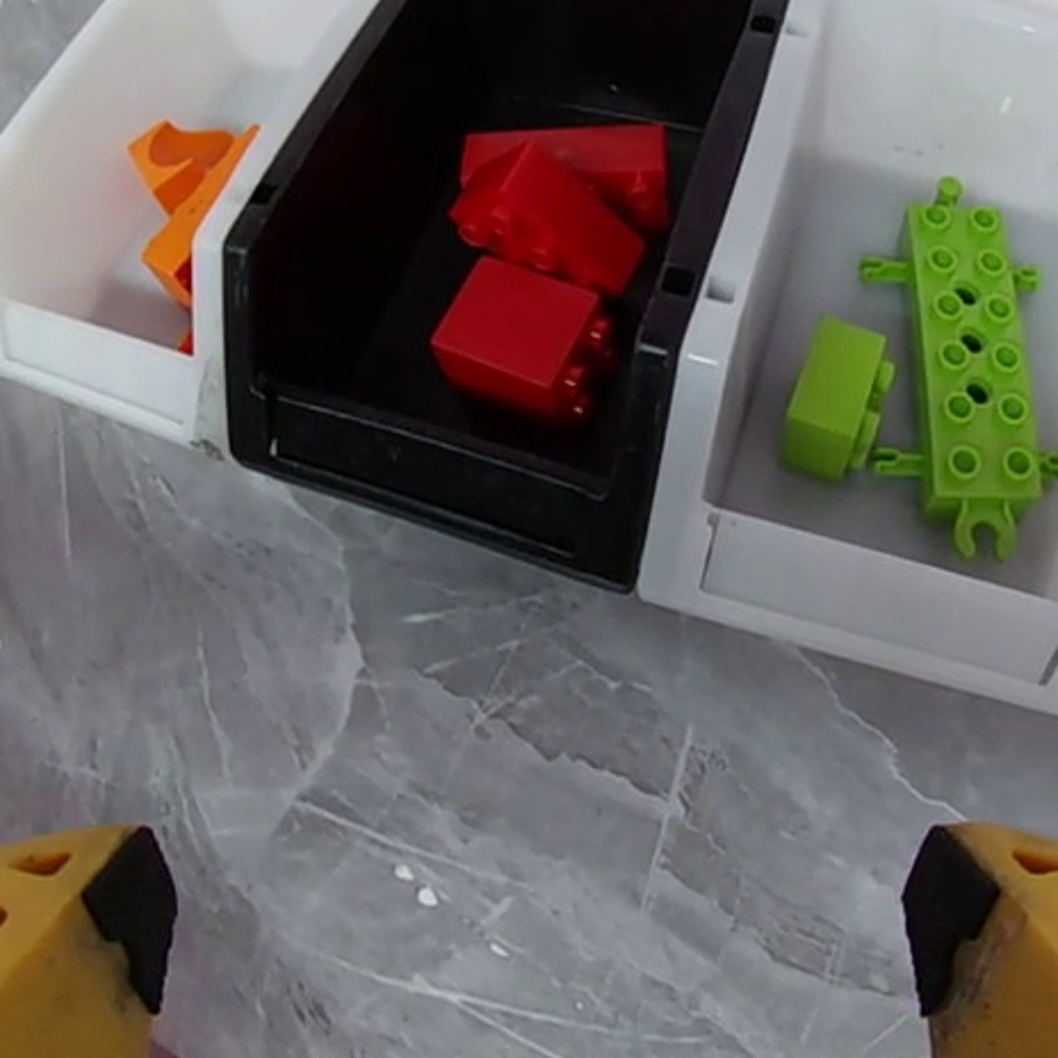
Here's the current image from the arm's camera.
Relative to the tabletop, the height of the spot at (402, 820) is 0.0 inches.
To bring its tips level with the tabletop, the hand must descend 6.1 inches.
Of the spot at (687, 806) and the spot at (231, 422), the spot at (231, 422) is higher.
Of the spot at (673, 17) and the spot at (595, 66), the spot at (673, 17) is higher.
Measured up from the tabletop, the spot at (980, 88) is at 2.0 inches.
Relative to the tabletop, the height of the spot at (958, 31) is 2.7 inches.
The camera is 10.1 inches above the tabletop.
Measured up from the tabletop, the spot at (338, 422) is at 1.8 inches.
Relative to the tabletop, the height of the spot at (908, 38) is 2.5 inches.
